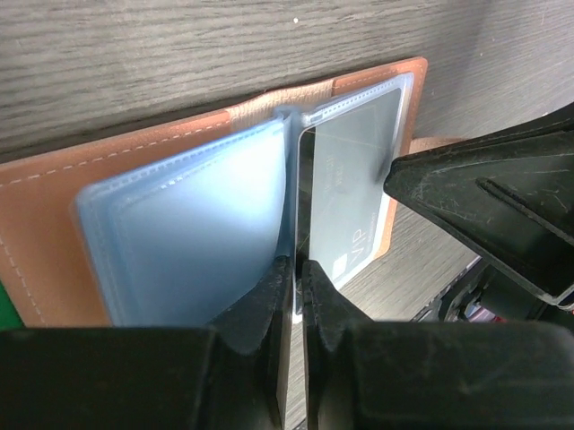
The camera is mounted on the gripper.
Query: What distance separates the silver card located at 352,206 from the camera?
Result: 16 centimetres
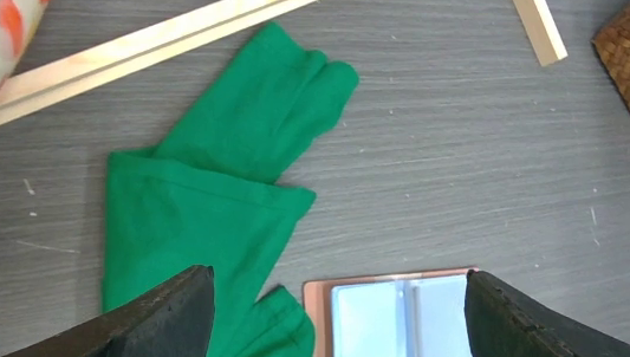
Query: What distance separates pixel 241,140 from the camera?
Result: 36 centimetres
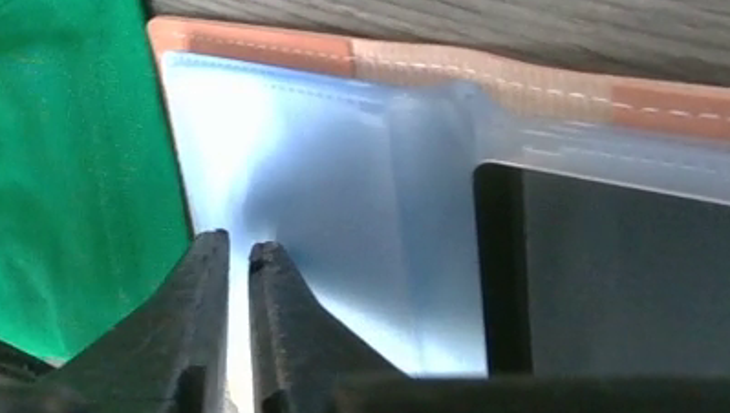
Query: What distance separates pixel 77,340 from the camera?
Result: 20 centimetres
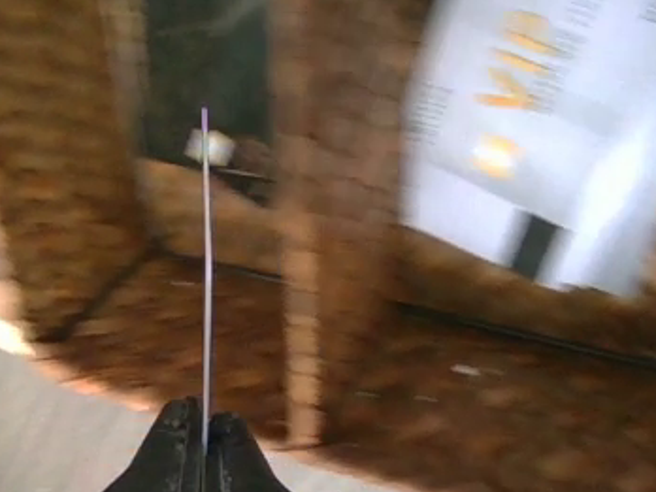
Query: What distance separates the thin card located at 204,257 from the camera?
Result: 29 centimetres
